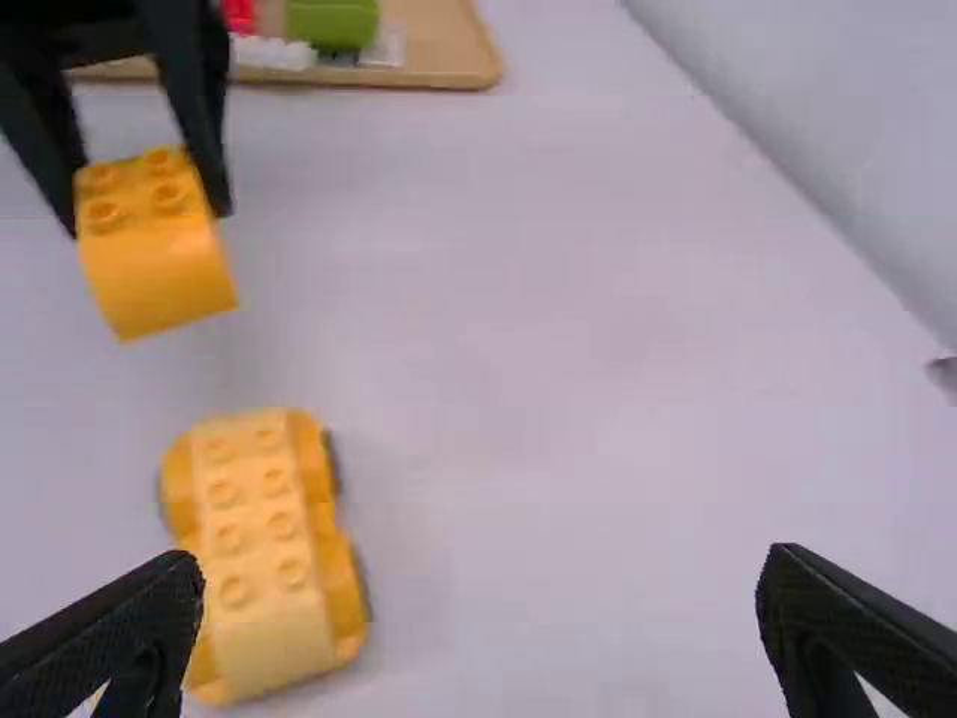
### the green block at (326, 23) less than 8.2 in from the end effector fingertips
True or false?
false

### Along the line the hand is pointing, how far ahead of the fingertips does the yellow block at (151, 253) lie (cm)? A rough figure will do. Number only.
7

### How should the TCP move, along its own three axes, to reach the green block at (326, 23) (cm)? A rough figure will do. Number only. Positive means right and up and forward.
[-11, 11, 39]

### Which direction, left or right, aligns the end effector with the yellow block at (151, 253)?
left

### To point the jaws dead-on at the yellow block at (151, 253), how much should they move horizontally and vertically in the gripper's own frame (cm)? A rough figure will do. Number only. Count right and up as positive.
[-8, 3]

